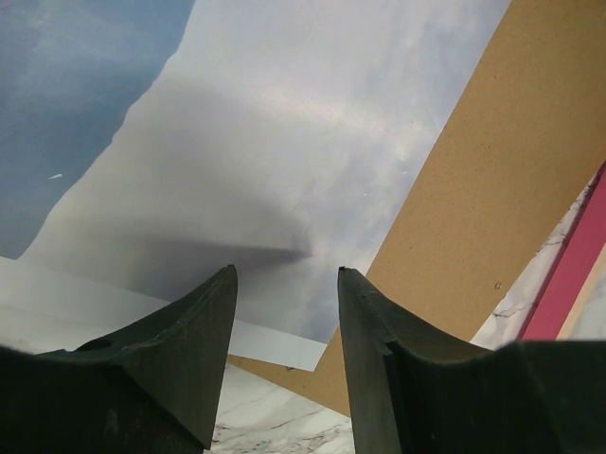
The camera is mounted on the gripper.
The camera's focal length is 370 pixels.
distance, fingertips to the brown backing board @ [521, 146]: 15 centimetres.
